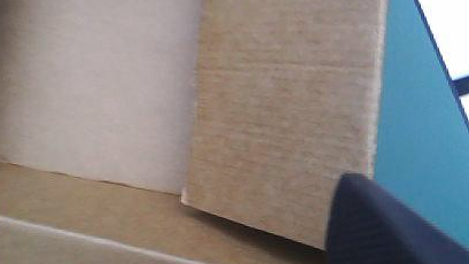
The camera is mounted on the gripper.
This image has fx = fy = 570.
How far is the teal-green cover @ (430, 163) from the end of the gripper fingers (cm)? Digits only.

24.2

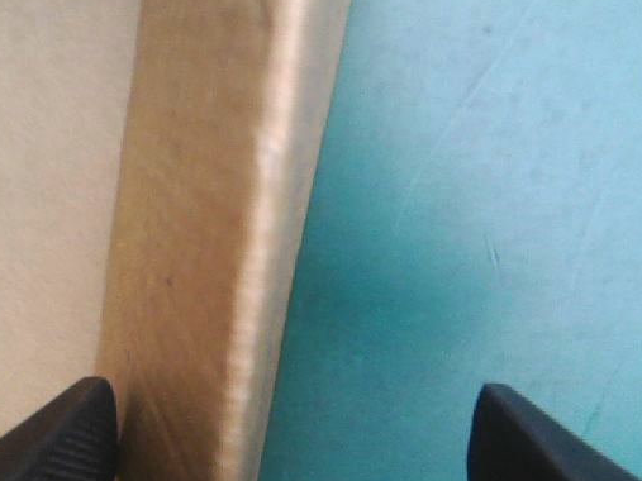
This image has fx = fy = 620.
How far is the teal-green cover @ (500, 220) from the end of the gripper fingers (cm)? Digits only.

8.5

